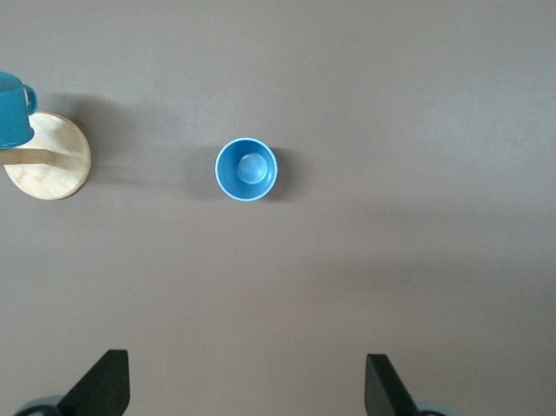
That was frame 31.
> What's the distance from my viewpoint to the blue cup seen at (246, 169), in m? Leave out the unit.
0.611
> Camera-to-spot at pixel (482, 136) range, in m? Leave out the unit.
0.605
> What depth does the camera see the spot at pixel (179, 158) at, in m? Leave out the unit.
0.610
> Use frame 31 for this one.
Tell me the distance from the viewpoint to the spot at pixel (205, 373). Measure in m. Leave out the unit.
0.653
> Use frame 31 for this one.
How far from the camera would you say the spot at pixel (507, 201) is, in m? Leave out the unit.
0.617
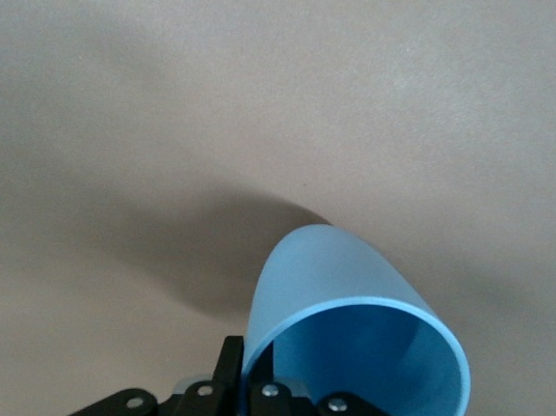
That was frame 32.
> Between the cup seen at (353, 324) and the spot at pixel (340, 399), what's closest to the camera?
spot at pixel (340, 399)
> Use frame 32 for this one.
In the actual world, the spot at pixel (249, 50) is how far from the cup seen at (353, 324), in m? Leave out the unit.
0.152
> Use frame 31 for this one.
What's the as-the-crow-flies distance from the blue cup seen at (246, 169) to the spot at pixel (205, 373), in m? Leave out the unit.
0.343
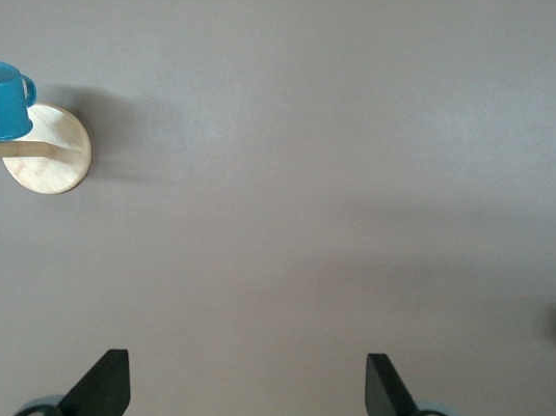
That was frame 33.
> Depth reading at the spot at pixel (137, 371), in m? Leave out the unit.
0.643
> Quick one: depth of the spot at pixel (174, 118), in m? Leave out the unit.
0.588
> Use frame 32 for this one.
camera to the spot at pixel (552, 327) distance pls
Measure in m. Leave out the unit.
0.261
